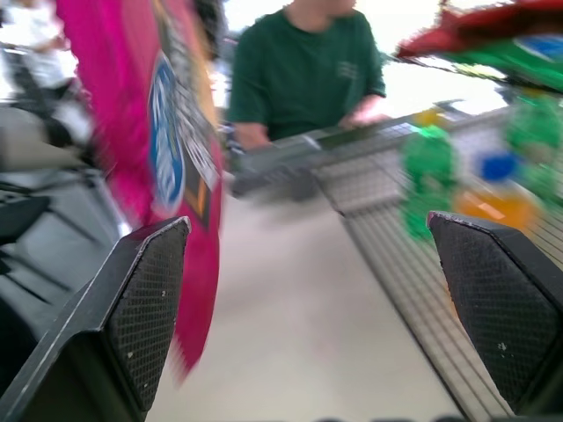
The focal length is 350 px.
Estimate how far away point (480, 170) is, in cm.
25.8
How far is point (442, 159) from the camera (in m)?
0.370
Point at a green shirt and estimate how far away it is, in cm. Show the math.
Position in the image: (308, 71)
Edge pixels: (233, 74), (381, 77)
Apparent span = √((381 − 233)² + (77 − 74)²) = 148 px
True span ≈ 40.0 cm
Distance = focal length × true span ÷ apparent span = 350 × 40.0 ÷ 148 = 94.6 cm
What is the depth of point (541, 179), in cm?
39.0
